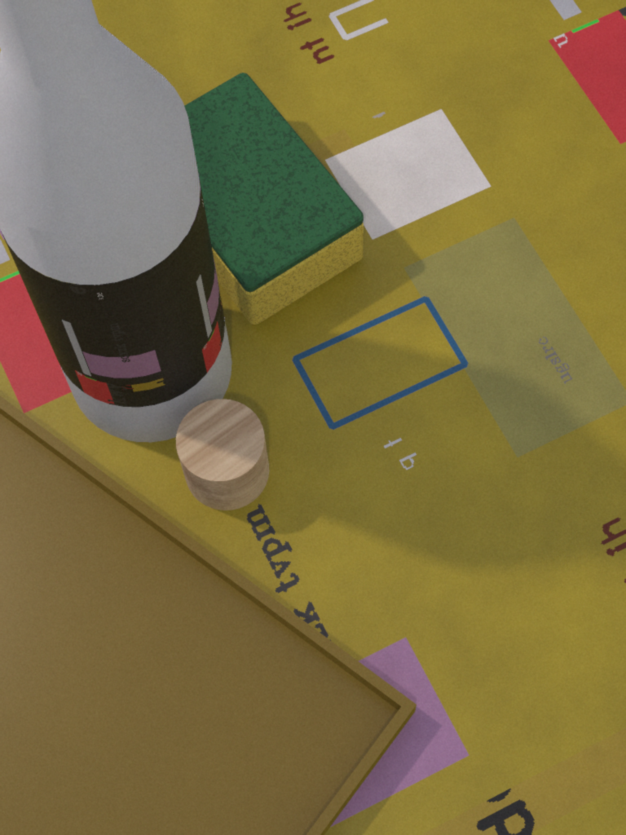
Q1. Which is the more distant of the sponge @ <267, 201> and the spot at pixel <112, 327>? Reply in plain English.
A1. Looks like the sponge @ <267, 201>.

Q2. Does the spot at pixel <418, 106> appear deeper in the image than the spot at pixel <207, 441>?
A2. Yes

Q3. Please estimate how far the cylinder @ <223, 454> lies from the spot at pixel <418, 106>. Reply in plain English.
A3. It comes to 22.5 cm.

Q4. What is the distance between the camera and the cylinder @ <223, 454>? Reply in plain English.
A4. Depth: 61.6 cm.

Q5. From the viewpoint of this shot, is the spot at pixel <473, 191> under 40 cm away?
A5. No

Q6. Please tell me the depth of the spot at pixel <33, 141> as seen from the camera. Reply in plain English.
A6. Maybe 46.5 cm.

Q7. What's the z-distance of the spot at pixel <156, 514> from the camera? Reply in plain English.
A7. 63.0 cm or so.

